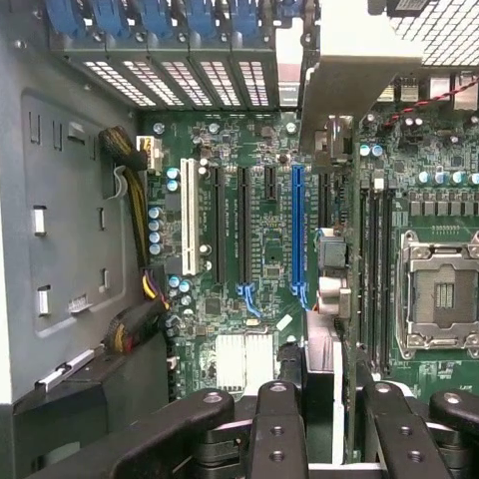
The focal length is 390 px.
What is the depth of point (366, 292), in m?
0.31
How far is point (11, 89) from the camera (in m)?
0.17
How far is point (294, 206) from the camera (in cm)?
29.8
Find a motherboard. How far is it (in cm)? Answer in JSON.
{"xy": [450, 190], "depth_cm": 30.6}
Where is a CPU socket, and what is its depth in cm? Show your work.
Position in the image: (443, 279)
Endpoints: (443, 243), (443, 348)
Size in the image = 348 - 243 = 105 px
Real size ≈ 8.4 cm
Depth = focal length × real size / size in the image = 390 × 8.4 / 105 = 31.2 cm
